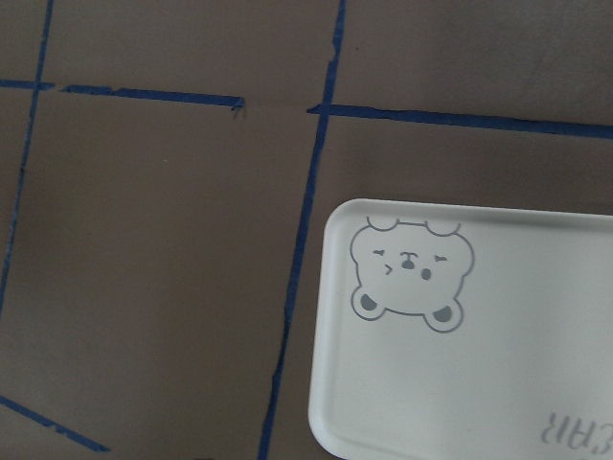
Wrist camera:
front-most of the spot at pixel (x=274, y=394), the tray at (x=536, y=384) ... tray at (x=536, y=384)
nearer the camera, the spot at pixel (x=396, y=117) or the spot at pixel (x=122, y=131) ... spot at pixel (x=396, y=117)
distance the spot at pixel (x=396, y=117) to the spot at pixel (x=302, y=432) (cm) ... 29.6
